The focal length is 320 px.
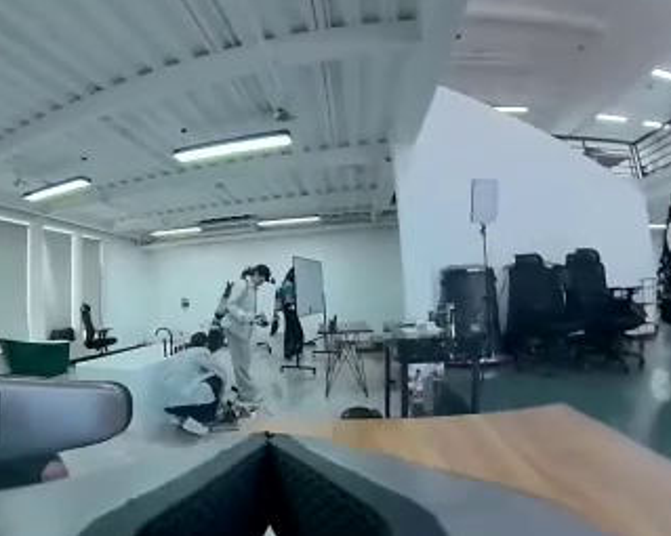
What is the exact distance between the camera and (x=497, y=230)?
12.067ft

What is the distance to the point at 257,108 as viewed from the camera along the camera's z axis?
8.992 ft

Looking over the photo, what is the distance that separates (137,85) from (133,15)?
1.993 ft

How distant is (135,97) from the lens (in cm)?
192.7

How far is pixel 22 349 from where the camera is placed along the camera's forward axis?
117.06 inches

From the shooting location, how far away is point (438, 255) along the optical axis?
3509 mm

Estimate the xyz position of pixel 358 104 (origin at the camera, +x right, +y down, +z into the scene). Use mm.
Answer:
(257, -1565, 2895)

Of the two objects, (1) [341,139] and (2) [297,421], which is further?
(1) [341,139]

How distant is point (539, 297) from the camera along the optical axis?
125.85 inches

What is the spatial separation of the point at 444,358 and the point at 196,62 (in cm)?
258.2

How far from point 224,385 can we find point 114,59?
2733mm

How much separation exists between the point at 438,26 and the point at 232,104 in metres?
1.83

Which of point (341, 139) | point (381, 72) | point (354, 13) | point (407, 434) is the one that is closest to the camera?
point (407, 434)

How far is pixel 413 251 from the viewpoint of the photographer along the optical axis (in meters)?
3.37

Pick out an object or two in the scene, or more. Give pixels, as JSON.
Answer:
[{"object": "wooden table", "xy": [653, 518]}]

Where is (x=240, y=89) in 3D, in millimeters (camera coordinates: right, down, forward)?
(-757, -1542, 2427)

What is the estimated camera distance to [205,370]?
2329 millimetres
